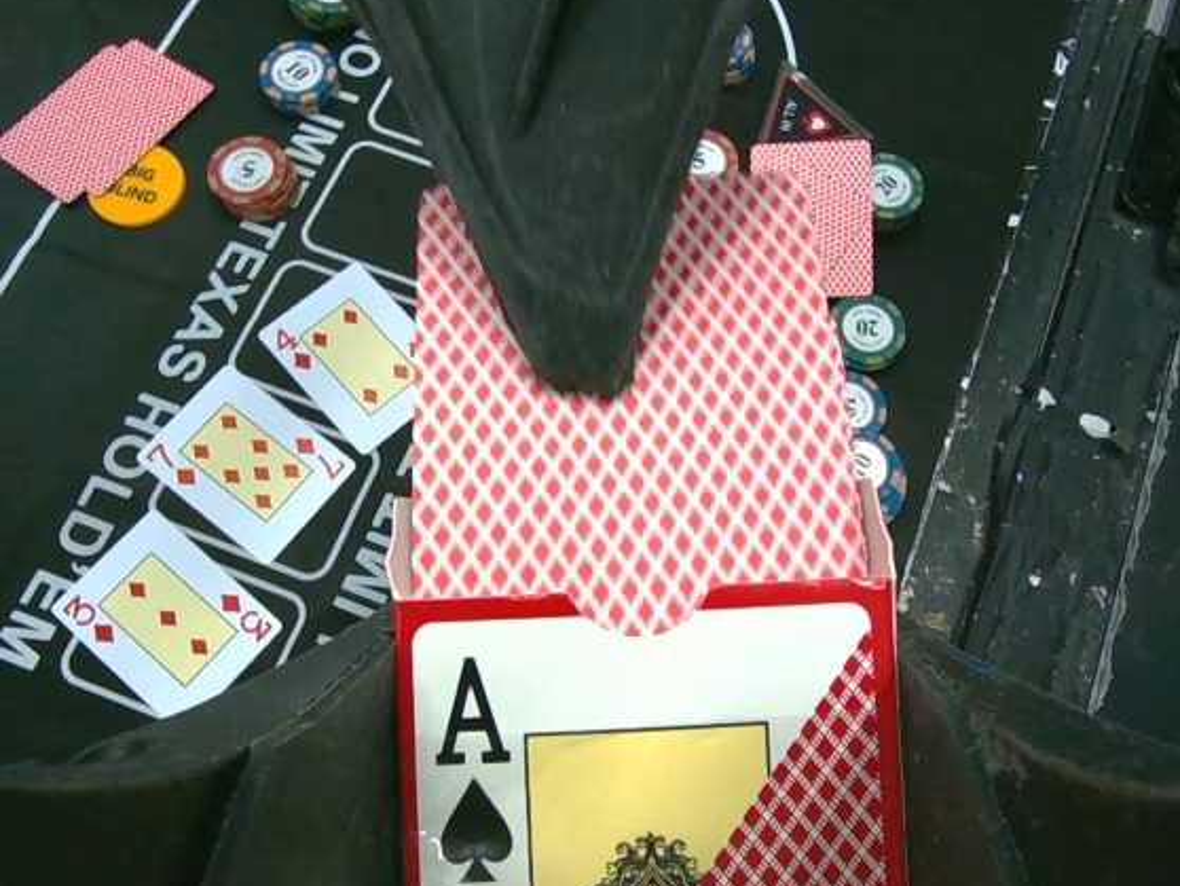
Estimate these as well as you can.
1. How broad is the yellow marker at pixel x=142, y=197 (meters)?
0.05 meters
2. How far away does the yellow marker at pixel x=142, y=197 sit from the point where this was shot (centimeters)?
43 centimeters
